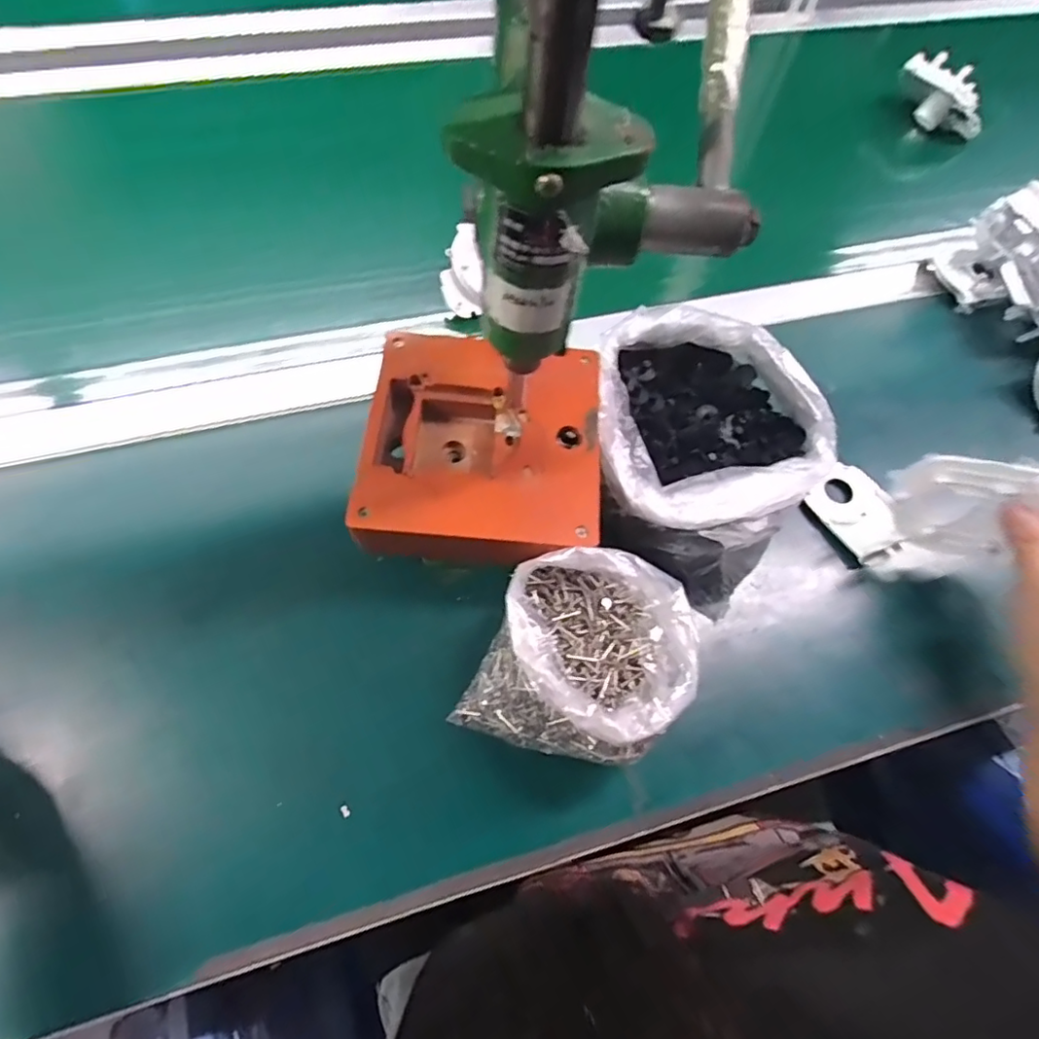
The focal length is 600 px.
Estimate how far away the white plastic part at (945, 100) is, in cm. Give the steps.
Endpoints: (946, 50), (947, 132)
Physical span ≈ 9.1 cm
Apparent span = √((947 - 946)² + (132 - 50)²) = 82 px
Distance = focal length × physical span / apparent span = 600 × 9.1 / 82 = 66.6 cm
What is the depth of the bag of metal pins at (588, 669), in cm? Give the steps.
Endpoints: (639, 558), (550, 755)
Physical span ≈ 13.1 cm
Apparent span = √((639 - 550)² + (755 - 558)²) = 216 px
Distance = focal length × physical span / apparent span = 600 × 13.1 / 216 = 36.4 cm
